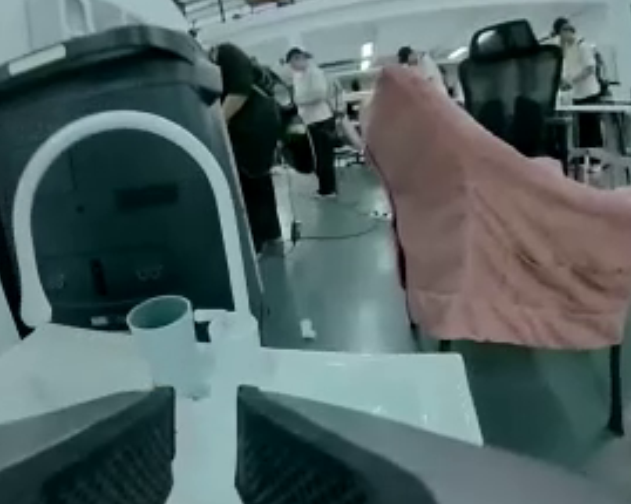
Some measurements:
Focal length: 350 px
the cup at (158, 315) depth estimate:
42cm
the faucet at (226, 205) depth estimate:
32cm
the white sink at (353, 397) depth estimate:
41cm
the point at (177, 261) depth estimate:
67cm
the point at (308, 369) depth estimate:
45cm
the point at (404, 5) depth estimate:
457cm
